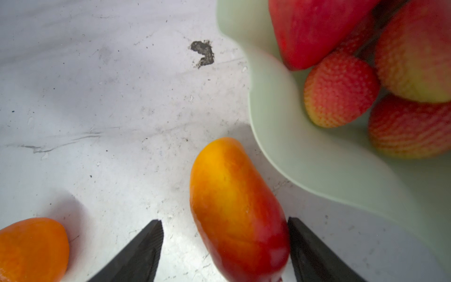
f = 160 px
what's the side-to-side gap from the fingers to the strawberry at (342, 87)
[centimetres]

Right: 6.2 centimetres

to reach the fruit bowl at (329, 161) do the jaws go right?

Yes

alignment move for the mango at (237, 210) in centimetres?

Right: 0.8 centimetres and up: 2.0 centimetres

Give the vertical distance between the gripper's pointing direction and the strawberry at (342, 87) in the hand-mounted camera view. [centimetres]

Up: 7.2 centimetres

